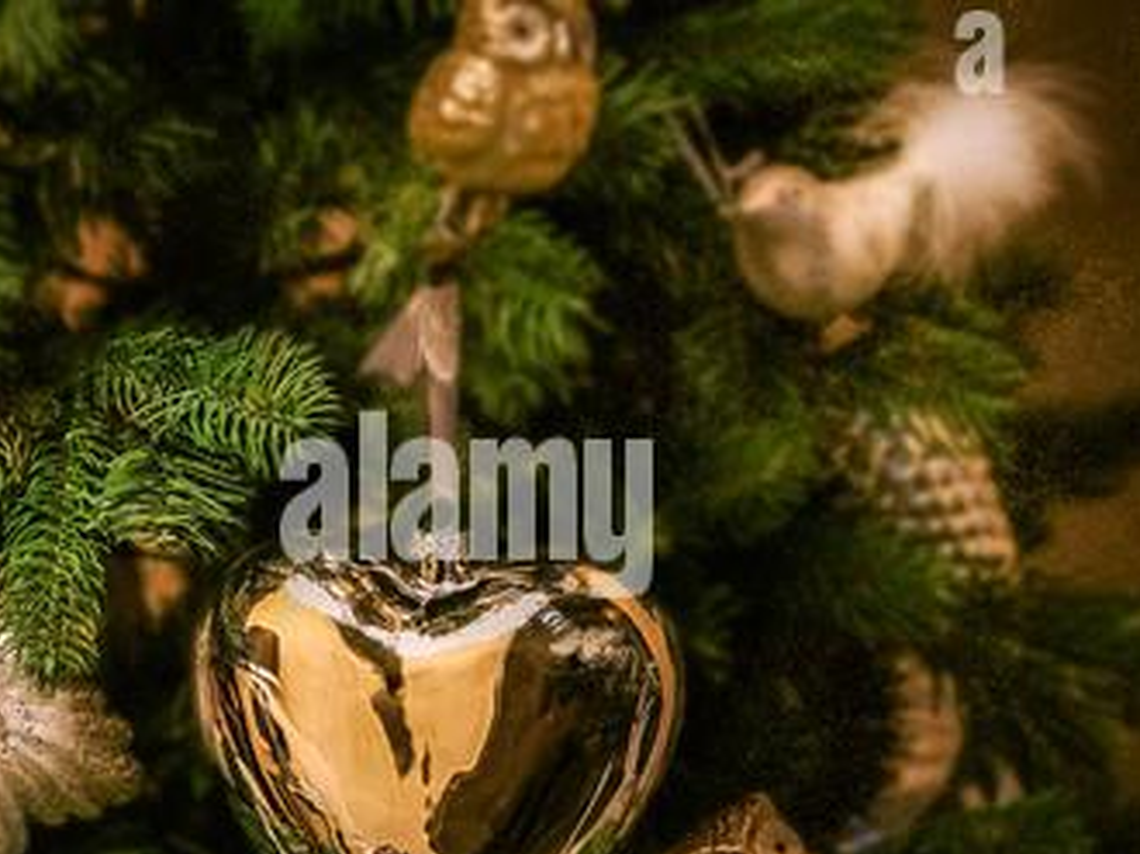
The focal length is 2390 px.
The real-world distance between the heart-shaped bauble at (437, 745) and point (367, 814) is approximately 2 cm.
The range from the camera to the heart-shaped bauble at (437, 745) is 50 cm.
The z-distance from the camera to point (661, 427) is 59 cm.
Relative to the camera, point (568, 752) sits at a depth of 50 cm.
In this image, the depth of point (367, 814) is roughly 50 cm.
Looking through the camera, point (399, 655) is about 49 cm away.
